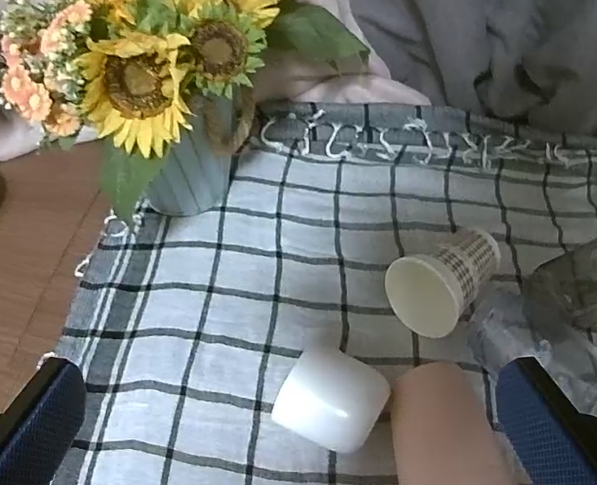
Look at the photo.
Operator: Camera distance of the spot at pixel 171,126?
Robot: 34.6 centimetres
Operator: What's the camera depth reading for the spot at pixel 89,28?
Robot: 31.5 centimetres
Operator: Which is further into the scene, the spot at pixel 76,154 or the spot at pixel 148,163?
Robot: the spot at pixel 76,154
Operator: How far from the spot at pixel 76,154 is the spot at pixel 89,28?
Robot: 33.8 centimetres
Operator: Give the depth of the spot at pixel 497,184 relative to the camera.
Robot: 54.8 centimetres
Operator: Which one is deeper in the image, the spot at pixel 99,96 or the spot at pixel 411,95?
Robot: the spot at pixel 411,95
